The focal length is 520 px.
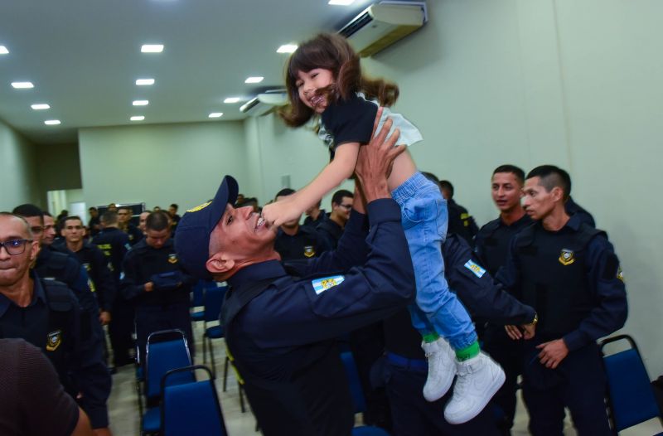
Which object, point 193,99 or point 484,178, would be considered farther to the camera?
point 193,99

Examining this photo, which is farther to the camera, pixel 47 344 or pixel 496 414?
pixel 496 414

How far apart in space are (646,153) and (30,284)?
13.7ft

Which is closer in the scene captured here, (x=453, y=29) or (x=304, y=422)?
(x=304, y=422)

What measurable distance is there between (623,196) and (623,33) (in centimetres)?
128

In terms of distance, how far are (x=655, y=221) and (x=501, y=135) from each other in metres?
2.03

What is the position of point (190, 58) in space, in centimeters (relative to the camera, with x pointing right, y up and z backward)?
(-239, 269, -877)

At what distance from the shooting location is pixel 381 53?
784cm

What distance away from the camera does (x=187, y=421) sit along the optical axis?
2619 millimetres

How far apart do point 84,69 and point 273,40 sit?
3.45 m

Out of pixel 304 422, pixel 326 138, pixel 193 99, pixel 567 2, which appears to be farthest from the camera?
pixel 193 99

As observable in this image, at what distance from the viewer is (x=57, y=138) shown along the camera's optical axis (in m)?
16.9

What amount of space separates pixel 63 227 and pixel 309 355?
15.8 ft

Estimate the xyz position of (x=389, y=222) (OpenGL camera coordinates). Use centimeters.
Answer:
(15, -1, -139)

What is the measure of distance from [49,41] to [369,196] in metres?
7.65

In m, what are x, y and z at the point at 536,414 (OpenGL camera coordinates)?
(1.16, -1.11, -2.94)

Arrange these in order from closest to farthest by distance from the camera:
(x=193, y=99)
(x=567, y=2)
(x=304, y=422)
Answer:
(x=304, y=422)
(x=567, y=2)
(x=193, y=99)

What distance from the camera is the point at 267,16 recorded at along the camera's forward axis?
7039 millimetres

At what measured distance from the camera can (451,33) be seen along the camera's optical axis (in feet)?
20.8

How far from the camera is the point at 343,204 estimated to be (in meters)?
5.37

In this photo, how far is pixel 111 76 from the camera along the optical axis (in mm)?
9562

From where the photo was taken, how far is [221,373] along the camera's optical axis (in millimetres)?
5508

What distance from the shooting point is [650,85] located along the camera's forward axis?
3895 millimetres
